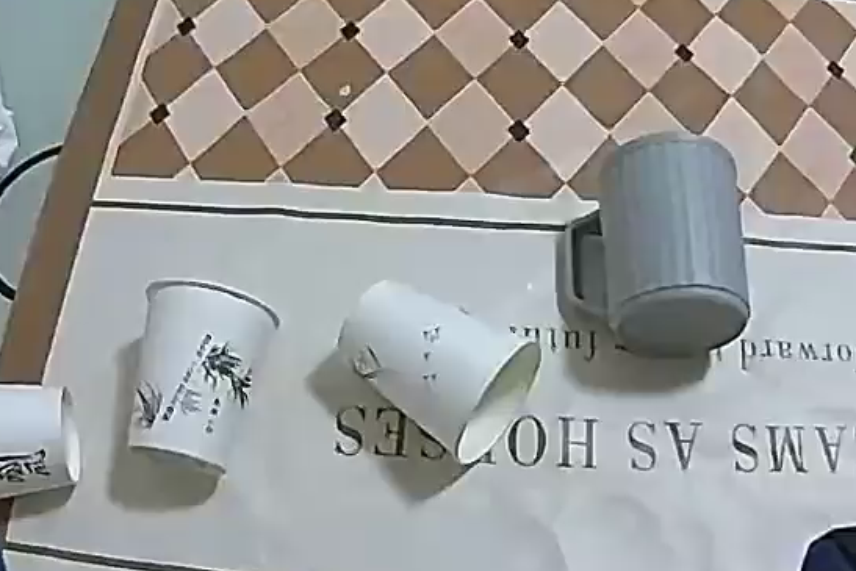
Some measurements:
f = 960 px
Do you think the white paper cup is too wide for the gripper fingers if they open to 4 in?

no

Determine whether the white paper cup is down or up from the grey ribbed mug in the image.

down

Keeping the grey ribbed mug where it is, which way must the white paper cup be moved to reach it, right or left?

right

